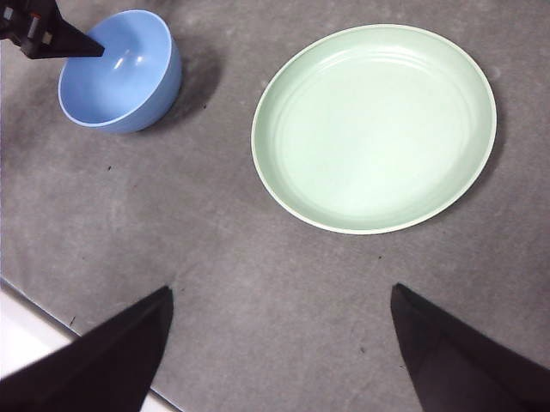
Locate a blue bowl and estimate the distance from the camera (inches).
(121, 72), 17.5in
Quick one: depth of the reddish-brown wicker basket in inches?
I'd need a view that shows the reddish-brown wicker basket, and this one doesn't.
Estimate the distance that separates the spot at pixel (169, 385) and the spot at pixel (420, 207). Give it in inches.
9.8in
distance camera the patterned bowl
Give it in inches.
I can't see the patterned bowl here.
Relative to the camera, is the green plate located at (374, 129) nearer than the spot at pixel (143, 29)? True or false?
True
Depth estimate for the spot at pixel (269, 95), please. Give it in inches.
The camera is 14.6in from the spot at pixel (269, 95).
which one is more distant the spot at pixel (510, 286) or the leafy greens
This photo doesn't show any leafy greens.
